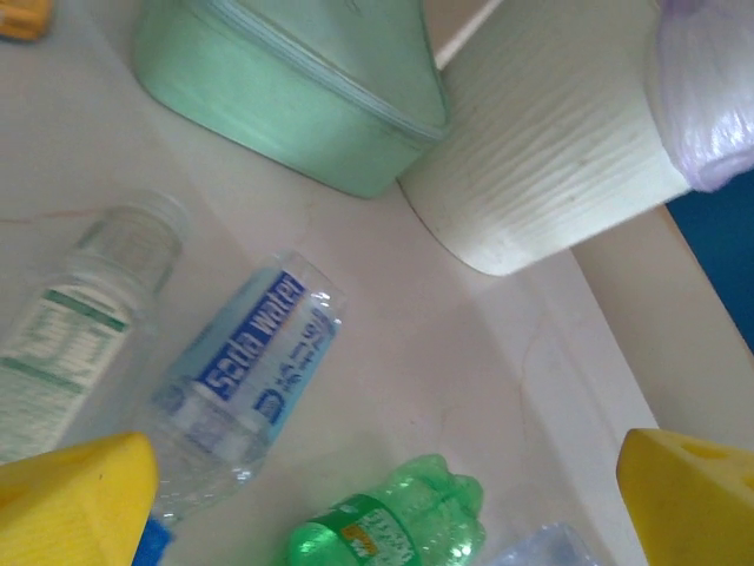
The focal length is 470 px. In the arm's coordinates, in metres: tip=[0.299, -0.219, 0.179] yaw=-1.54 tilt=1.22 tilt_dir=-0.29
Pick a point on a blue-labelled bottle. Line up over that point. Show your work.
Blue-labelled bottle: at (216, 413)
Going straight down, the gripper lands at: (168, 535)
Error right in the picture ≈ 0.002 m
Error up in the picture ≈ 0.043 m
Picture right, in the arm's axes = (cos(yaw), sin(yaw)) = (cos(-1.54), sin(-1.54)) = (0.031, -1.000)
Picture up, in the arm's axes = (-sin(yaw), cos(yaw)) = (1.000, 0.031)
Move = error right × picture right + error up × picture up = 0.002 × (0.031, -1.000) + 0.043 × (1.000, 0.031) = (0.043, -0.001) m
New position = tip + move = (0.299, -0.219) + (0.043, -0.001) = (0.342, -0.220) m
Distance to move = √(0.043² + (-0.001)²) = 0.043 m
Already lined up (within 0.02 m)? 0.043 ≥ 0.02, so no
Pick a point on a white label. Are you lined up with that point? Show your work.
White label: at (64, 342)
Going straight down, the gripper lands at: (168, 535)
Error right in the picture ≈ -0.057 m
Error up in the picture ≈ 0.052 m
Picture right, in the arm's axes = (cos(yaw), sin(yaw)) = (cos(-1.54), sin(-1.54)) = (0.031, -1.000)
Picture up, in the arm's axes = (-sin(yaw), cos(yaw)) = (1.000, 0.031)
Move = error right × picture right + error up × picture up = -0.057 × (0.031, -1.000) + 0.052 × (1.000, 0.031) = (0.050, 0.059) m
New position = tip + move = (0.299, -0.219) + (0.050, 0.059) = (0.349, -0.160) m
Distance to move = √(0.050² + 0.059²) = 0.077 m
Lined up (within 0.02 m)? 0.077 ≥ 0.02, so no
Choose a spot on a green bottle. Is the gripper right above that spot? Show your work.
Green bottle: at (417, 519)
Going straight down, the gripper lands at: (168, 535)
Error right in the picture ≈ 0.113 m
Error up in the picture ≈ 0.017 m
Picture right, in the arm's axes = (cos(yaw), sin(yaw)) = (cos(-1.54), sin(-1.54)) = (0.031, -1.000)
Picture up, in the arm's axes = (-sin(yaw), cos(yaw)) = (1.000, 0.031)
Move = error right × picture right + error up × picture up = 0.113 × (0.031, -1.000) + 0.017 × (1.000, 0.031) = (0.021, -0.112) m
New position = tip + move = (0.299, -0.219) + (0.021, -0.112) = (0.320, -0.331) m
Distance to move = √(0.021² + (-0.112)²) = 0.114 m
Lined up (within 0.02 m)? 0.114 ≥ 0.02, so no
